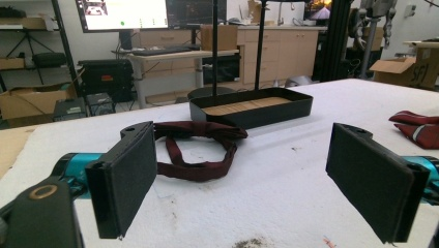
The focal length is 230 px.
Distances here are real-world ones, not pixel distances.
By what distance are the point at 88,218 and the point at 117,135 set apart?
158 millimetres

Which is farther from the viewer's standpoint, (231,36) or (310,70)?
(310,70)

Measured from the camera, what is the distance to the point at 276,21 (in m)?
3.069

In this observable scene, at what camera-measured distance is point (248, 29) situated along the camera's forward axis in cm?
257.4

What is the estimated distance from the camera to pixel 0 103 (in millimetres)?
1837

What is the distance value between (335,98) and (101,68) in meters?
2.585

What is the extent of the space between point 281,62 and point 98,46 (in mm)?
2236

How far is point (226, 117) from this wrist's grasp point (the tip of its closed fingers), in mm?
196

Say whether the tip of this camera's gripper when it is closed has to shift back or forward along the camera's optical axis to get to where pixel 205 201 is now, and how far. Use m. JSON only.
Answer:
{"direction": "forward", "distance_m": 0.080}

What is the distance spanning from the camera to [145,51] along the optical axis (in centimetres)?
149.6

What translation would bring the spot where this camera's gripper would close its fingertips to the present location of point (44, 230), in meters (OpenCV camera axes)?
(-0.045, 0.014, -0.068)

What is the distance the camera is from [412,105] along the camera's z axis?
435mm

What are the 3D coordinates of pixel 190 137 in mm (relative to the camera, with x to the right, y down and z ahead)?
(-40, 18, 313)

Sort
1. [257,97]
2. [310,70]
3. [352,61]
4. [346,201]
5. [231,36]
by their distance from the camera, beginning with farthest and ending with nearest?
[310,70]
[352,61]
[231,36]
[257,97]
[346,201]

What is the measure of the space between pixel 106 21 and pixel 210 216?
163.4cm

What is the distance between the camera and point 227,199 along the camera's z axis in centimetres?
19.6

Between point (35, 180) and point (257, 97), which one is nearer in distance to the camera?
point (35, 180)

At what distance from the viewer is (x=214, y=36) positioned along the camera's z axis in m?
0.366

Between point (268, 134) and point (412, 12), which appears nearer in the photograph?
point (268, 134)

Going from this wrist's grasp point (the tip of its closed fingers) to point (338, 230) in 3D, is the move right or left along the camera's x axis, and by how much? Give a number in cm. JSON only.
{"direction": "right", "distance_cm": 7.9}

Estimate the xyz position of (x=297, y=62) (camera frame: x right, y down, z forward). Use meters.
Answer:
(1.040, -0.823, 2.994)

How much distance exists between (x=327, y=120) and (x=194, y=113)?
0.714 feet

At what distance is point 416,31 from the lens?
318.9 cm

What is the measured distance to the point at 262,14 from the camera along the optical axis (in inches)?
15.27

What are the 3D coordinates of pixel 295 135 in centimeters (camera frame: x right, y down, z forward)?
(10.6, 1.7, 31.3)

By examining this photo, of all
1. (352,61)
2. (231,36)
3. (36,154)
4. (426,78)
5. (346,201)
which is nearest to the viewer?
(346,201)

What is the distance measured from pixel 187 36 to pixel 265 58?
0.980 metres
